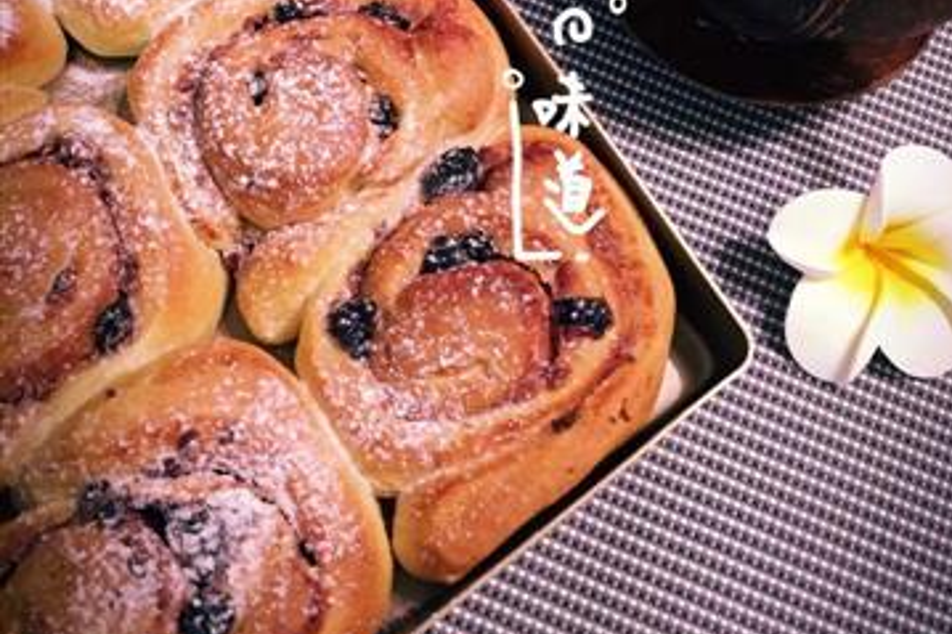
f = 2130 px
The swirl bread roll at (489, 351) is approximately 3.1 in in width.
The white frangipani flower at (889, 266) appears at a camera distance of 21.9 in.
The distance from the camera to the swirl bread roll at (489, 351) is 19.8 in.
